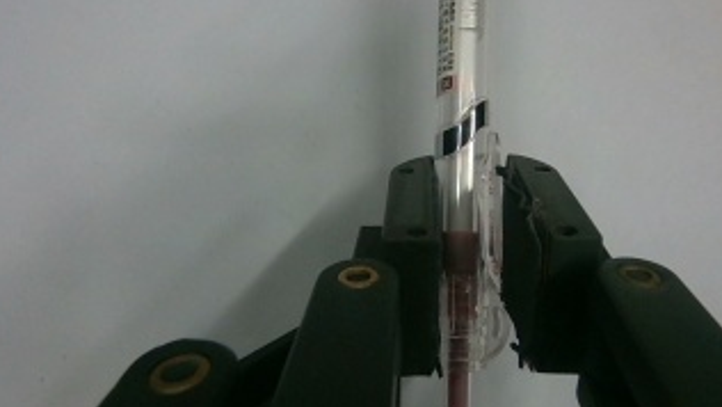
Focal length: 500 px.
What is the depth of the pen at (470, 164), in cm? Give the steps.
Physical size ≈ 1.1 cm
Opposite edges: (437, 166), (496, 164)
Apparent size = √((496 - 437)² + (166 - 164)²) = 59 px
Distance = focal length · physical size / apparent size = 500 · 1.1 / 59 = 9.3 cm
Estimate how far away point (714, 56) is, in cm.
15.2
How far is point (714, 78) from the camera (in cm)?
14.9
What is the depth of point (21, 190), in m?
0.12
